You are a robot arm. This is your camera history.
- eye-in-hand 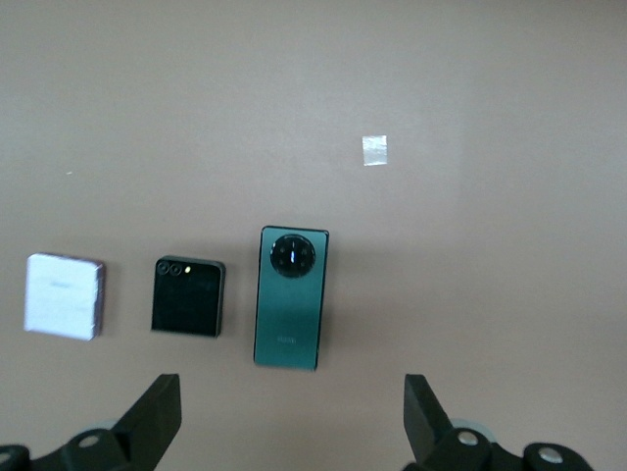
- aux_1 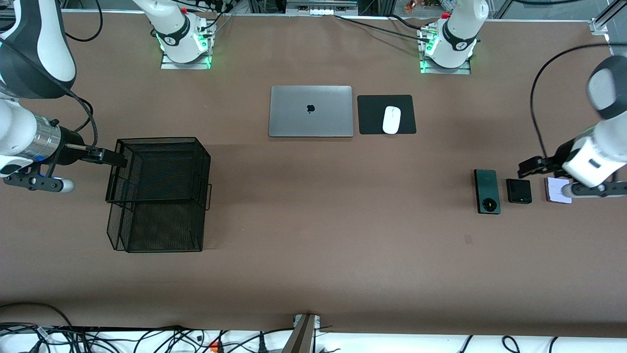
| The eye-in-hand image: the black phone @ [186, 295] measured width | 7 centimetres. |
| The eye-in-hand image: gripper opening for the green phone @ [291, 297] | 7 centimetres. |
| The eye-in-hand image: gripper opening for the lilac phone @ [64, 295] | 8 centimetres. |
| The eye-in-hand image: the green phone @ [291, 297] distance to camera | 40 centimetres. |
